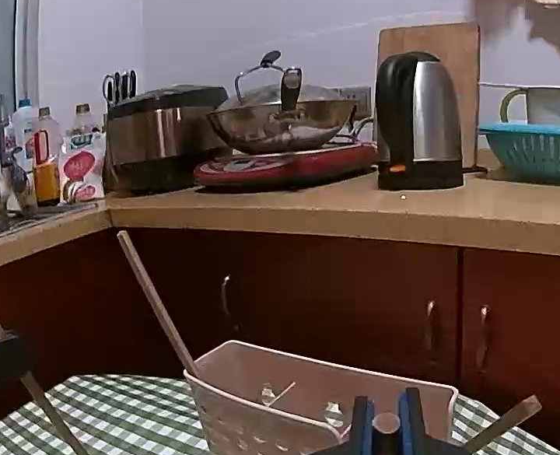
Q: What's the range from the camera to the spot at (498, 96)? Use a full sentence.
A: The distance from the camera to the spot at (498, 96) is 83.4cm.
Q: Can you tell how far the spot at (194, 207) is from the camera? Use a full sentence.
A: In this image, the depth of the spot at (194, 207) is roughly 82.6cm.
Q: For this image, determine the depth of the spot at (518, 116). Use a full sentence.
A: The distance from the camera to the spot at (518, 116) is 82.5cm.
